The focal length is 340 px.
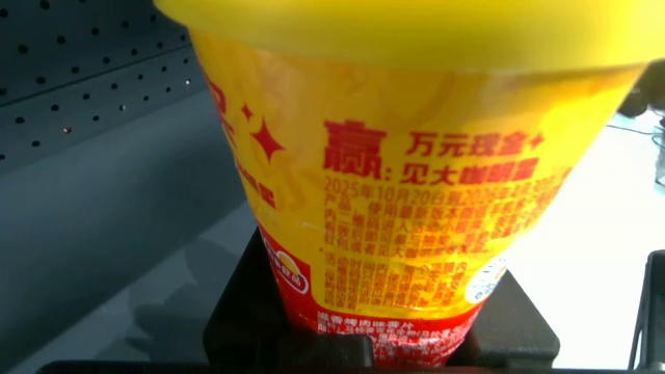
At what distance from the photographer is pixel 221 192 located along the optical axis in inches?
11.76

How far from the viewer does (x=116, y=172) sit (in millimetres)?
286

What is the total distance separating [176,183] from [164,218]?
0.038 meters

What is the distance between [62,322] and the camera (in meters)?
0.205

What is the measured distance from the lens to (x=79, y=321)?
0.680 feet

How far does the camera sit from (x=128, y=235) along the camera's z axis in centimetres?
25.2

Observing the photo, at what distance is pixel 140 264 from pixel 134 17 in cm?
20.0

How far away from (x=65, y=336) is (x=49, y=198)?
11.2 cm

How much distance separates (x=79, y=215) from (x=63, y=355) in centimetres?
10.3

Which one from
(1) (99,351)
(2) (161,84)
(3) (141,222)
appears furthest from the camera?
(2) (161,84)

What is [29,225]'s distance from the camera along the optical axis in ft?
0.785

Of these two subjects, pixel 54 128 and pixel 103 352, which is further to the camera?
pixel 54 128

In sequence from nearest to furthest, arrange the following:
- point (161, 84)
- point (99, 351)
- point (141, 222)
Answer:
point (99, 351)
point (141, 222)
point (161, 84)

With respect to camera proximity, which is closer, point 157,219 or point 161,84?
point 157,219

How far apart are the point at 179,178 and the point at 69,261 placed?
0.331 feet

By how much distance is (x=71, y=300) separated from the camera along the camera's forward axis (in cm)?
21.4

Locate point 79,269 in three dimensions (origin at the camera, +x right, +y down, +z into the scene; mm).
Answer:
(-168, 54, 227)

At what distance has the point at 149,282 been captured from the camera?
0.233m

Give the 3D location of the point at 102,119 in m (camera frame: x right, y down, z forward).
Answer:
(-0.203, -0.062, 0.302)

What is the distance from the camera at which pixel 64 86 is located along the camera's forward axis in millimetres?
265

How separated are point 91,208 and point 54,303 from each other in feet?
0.249

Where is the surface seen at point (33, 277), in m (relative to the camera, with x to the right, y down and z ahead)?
(-0.190, 0.057, 0.217)

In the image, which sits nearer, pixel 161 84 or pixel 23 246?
pixel 23 246
